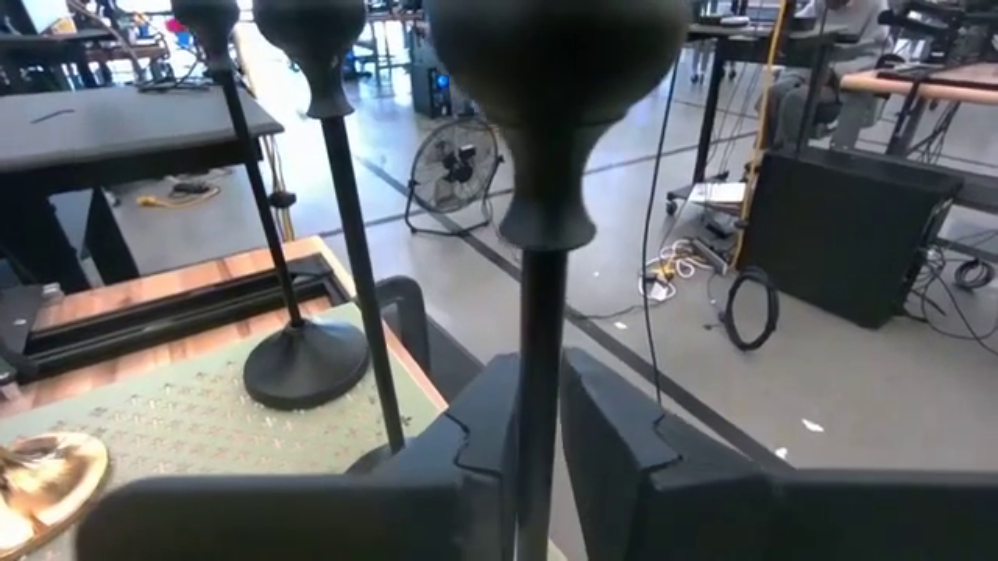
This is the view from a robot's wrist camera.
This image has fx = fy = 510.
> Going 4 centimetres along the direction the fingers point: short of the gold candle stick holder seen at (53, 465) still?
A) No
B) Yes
B
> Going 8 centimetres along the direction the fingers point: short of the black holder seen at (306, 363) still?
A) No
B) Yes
B
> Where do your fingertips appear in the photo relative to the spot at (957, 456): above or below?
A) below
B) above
B
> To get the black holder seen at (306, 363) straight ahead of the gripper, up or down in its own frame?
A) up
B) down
B
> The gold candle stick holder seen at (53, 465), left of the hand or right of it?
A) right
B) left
B
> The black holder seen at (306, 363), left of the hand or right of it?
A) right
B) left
B
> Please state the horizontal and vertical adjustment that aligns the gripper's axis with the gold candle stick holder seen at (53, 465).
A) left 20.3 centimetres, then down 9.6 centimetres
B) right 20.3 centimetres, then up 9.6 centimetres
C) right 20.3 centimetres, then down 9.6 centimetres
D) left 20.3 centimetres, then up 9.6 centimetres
A
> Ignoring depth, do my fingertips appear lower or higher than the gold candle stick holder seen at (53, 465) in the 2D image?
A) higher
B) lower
A
